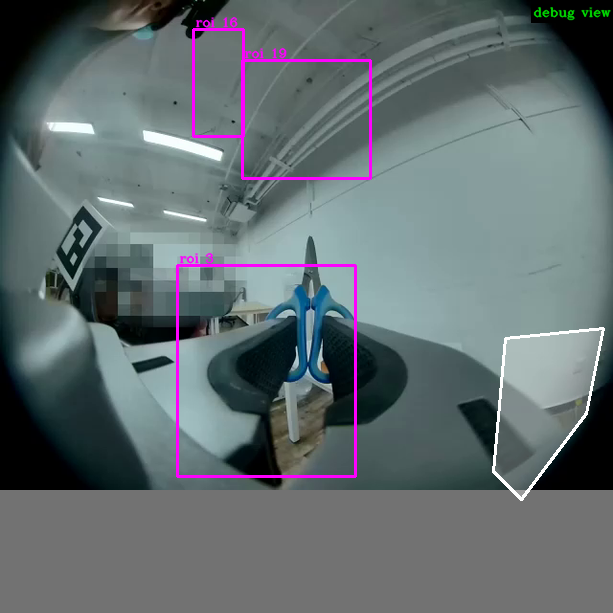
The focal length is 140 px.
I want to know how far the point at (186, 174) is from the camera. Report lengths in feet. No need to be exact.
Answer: 8
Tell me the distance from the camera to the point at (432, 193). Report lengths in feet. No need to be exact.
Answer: 3
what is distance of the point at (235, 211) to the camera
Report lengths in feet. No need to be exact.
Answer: 11
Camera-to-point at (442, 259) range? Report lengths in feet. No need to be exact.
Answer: 3
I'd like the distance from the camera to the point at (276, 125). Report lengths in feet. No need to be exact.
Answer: 7
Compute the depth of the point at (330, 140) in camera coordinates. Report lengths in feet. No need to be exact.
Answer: 6
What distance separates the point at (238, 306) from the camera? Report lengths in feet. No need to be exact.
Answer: 7
